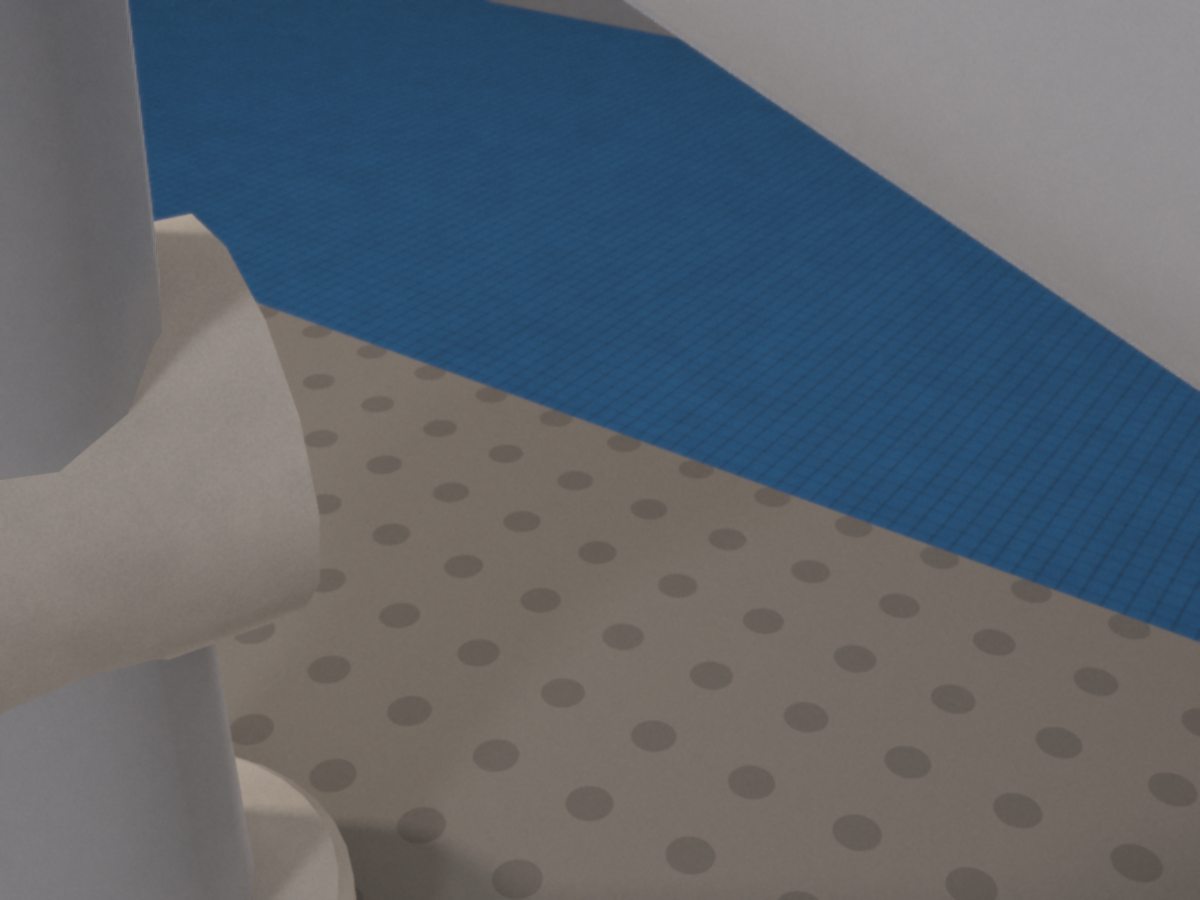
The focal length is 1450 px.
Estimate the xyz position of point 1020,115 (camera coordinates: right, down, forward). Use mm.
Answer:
(40, -32, 137)

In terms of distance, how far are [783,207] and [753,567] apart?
2.221 m

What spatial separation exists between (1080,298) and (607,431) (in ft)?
1.790

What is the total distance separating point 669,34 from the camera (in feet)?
12.174

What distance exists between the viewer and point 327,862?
423mm

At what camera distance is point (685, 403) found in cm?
211.4

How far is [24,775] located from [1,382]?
0.105 m

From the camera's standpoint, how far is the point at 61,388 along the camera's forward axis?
0.281m

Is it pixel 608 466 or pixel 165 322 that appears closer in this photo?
pixel 165 322

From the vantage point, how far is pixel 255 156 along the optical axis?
116.61 inches

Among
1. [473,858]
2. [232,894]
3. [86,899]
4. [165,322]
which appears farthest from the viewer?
[473,858]

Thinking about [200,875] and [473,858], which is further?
[473,858]

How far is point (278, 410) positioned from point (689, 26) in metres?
0.178

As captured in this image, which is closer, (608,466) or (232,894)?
(232,894)

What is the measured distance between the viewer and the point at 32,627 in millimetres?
297

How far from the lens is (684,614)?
57.8 centimetres

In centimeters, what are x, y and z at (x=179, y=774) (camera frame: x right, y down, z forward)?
(-10.3, 7.9, 35.5)

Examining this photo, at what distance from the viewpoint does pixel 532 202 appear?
2762 mm

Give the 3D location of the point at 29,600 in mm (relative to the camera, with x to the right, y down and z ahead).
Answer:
(-115, 30, 293)

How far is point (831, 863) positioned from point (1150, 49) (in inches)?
15.05

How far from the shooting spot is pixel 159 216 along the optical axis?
269.3 centimetres

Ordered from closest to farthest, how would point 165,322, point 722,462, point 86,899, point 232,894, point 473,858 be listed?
point 165,322 < point 86,899 < point 232,894 < point 473,858 < point 722,462

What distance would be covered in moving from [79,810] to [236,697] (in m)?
0.196
